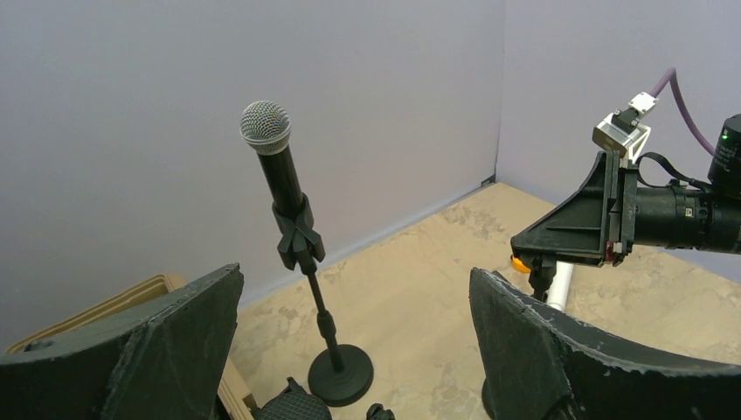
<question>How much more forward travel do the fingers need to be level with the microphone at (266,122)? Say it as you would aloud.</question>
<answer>twenty-four centimetres</answer>
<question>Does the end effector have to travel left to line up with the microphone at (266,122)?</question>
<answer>yes</answer>
